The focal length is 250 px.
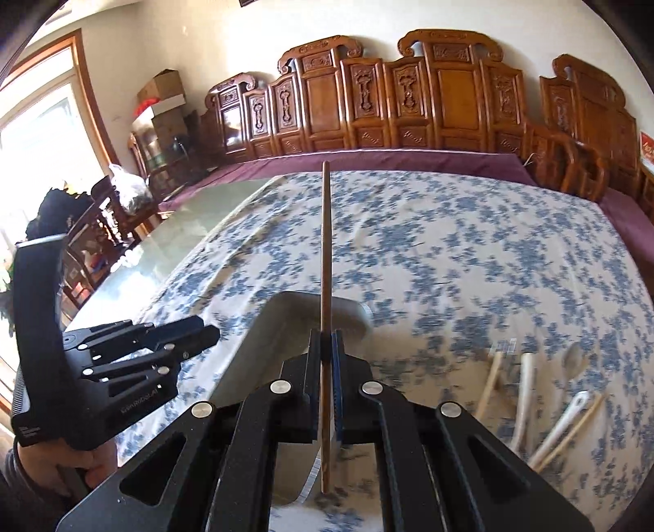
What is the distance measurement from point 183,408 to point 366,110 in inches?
53.42

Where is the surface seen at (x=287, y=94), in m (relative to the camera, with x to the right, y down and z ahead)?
(-0.224, -1.070, 1.191)

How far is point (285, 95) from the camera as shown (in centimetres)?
120.0

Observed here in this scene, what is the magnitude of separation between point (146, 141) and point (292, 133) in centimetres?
118.5

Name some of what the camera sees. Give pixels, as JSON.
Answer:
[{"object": "chopstick", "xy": [325, 246]}]

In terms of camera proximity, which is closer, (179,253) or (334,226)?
(334,226)

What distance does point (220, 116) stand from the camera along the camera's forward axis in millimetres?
1457

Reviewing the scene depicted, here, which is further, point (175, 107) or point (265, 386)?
point (175, 107)

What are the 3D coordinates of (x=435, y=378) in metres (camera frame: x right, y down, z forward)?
(0.112, 0.105, 0.225)

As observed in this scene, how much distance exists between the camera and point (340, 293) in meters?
0.341

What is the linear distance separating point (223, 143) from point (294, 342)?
1811mm

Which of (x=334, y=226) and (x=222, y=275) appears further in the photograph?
(x=334, y=226)

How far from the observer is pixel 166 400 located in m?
0.104

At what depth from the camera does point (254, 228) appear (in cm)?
53.5

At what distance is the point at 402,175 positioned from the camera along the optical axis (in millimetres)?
576

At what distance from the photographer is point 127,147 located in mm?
1373

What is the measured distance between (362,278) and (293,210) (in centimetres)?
27.5

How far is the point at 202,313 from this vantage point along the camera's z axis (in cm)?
36.8
